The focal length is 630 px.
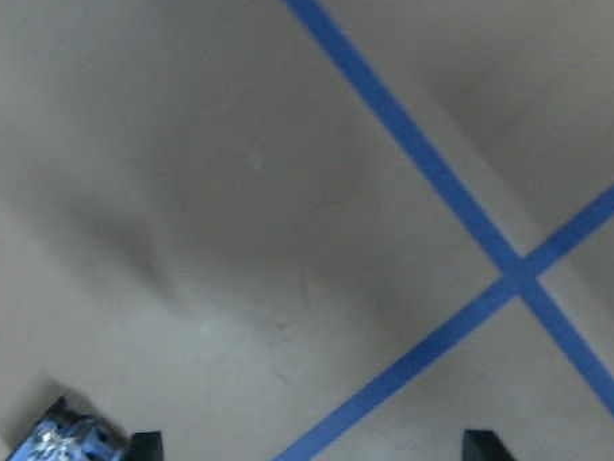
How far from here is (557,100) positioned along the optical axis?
247 millimetres

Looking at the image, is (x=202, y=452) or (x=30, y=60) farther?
(x=202, y=452)

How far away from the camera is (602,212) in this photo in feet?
0.83

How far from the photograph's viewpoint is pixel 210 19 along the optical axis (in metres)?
0.23

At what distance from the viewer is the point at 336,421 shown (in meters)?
0.26

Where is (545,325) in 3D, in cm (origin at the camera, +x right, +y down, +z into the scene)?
(9.6, 3.8, 25.8)

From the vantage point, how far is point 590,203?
0.830 ft

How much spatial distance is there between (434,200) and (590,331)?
0.08m

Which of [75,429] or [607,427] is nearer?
[75,429]

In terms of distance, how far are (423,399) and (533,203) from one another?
9.0 centimetres

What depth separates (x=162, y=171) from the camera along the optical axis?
236 mm

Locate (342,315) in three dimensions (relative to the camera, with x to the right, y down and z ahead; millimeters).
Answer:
(14, 34, 250)

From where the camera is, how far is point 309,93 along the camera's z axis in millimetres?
238

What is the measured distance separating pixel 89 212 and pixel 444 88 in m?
0.14

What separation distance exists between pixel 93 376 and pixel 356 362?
0.10 metres

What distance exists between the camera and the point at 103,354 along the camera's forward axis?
24.3cm

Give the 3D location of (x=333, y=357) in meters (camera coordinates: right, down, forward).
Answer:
(0.010, 0.051, 0.251)

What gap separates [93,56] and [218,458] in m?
0.17

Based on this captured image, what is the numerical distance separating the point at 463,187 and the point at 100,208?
141 mm

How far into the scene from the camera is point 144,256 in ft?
0.79

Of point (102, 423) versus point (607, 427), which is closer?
point (102, 423)
